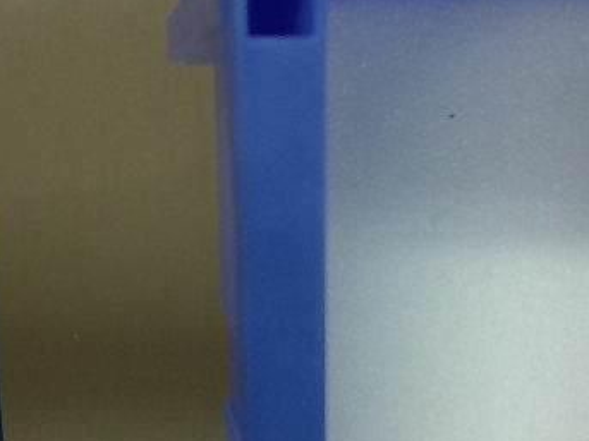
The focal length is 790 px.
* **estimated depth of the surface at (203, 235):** 0.364 metres
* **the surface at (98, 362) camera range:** 0.374 metres
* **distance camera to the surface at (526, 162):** 0.287 metres
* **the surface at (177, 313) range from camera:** 0.369 metres
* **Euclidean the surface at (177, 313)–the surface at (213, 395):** 0.044 metres
